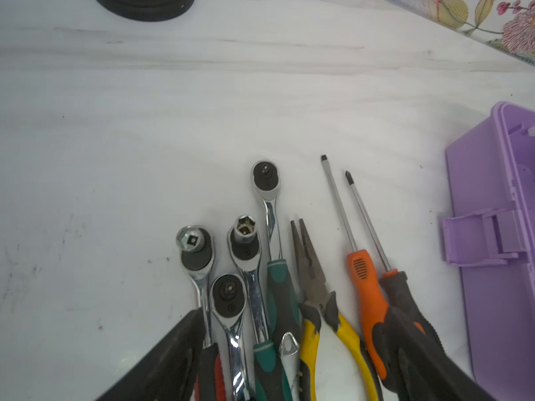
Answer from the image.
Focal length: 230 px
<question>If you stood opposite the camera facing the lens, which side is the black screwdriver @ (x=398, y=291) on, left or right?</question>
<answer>left</answer>
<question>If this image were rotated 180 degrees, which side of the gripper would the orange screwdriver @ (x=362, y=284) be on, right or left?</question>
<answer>left</answer>
